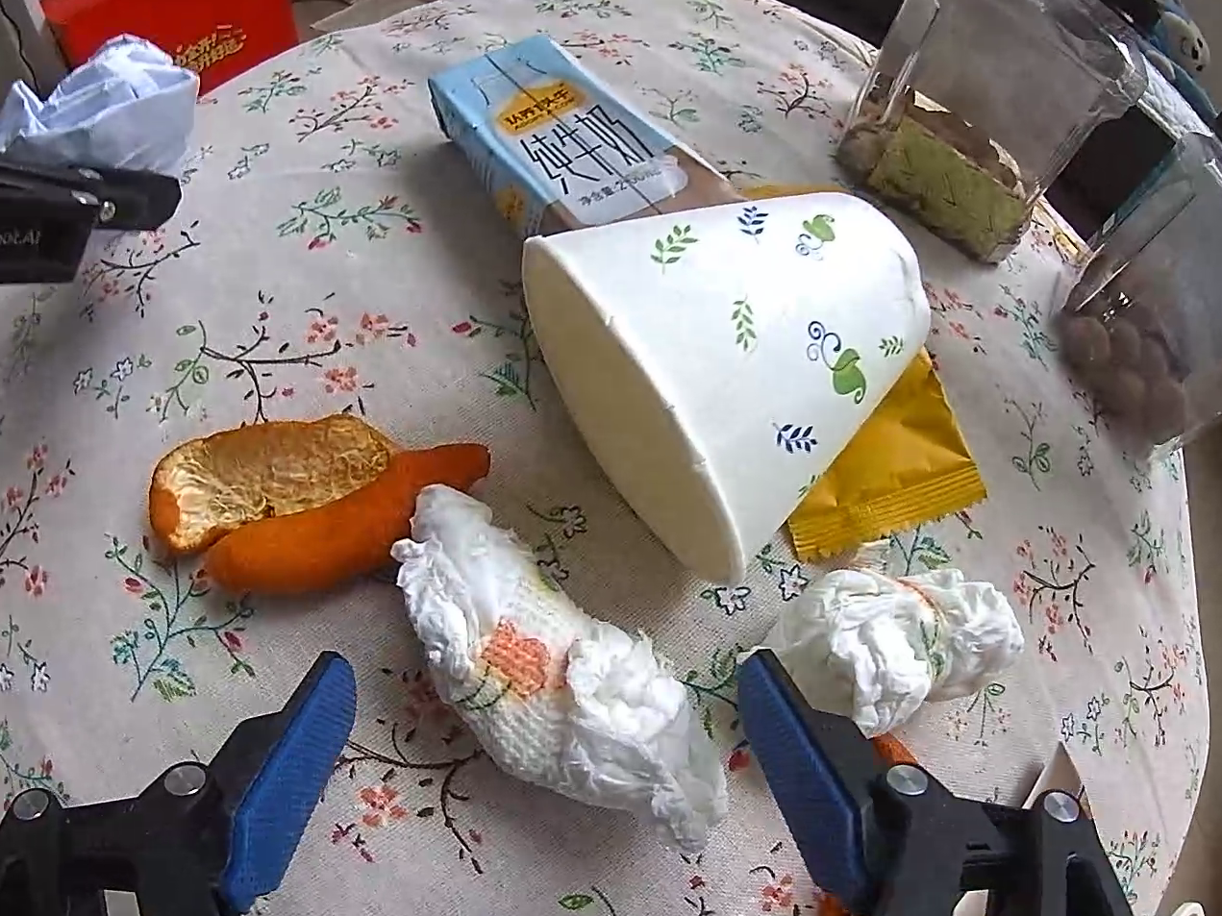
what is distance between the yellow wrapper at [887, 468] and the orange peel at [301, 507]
~15.4 centimeters
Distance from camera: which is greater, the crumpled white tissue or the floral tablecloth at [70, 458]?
the floral tablecloth
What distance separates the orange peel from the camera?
~13.9 centimeters
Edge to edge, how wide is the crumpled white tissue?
~3.5 centimeters
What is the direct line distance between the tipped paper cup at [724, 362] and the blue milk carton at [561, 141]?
~9.9 centimeters
